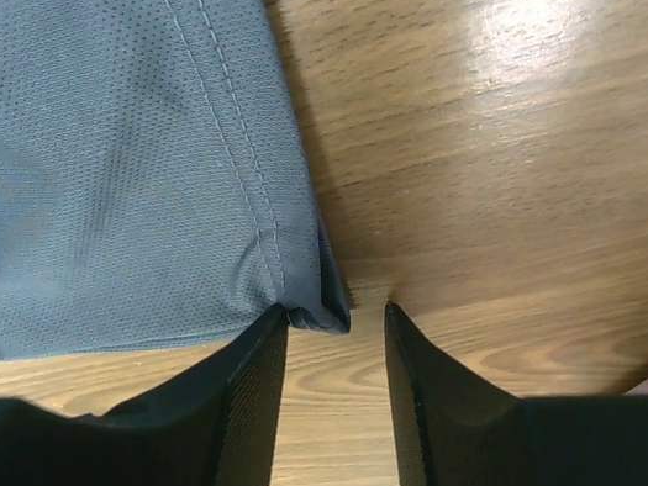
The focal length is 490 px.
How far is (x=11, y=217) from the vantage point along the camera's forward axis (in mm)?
134

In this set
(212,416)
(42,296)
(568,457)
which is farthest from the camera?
(42,296)

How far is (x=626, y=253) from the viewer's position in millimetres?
125

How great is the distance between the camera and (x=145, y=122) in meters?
0.11

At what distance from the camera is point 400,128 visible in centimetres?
10.9

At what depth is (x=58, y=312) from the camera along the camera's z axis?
0.514 ft

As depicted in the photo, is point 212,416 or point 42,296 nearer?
point 212,416

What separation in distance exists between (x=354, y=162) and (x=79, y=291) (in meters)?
0.10

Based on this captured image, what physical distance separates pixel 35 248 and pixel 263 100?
0.08m

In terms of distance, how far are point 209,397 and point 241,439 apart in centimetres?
1.3

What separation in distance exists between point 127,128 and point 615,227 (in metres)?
0.12

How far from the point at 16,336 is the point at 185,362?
54 mm

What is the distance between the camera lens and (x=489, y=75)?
0.324 ft

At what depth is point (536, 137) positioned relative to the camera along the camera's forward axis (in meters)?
0.11

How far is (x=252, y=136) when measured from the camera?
11.1 centimetres

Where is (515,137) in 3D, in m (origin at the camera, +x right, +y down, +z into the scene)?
(0.043, -0.024, 0.107)

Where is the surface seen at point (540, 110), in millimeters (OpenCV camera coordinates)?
(47, -29, 102)

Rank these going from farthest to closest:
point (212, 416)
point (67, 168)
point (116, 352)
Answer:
1. point (116, 352)
2. point (67, 168)
3. point (212, 416)

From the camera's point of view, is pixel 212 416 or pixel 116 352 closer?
pixel 212 416

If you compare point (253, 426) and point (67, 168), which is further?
point (67, 168)

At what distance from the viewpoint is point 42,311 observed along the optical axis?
0.16 m

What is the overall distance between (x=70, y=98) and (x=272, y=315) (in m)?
0.07

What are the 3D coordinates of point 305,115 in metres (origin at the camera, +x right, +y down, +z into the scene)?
(-0.004, -0.029, 0.109)
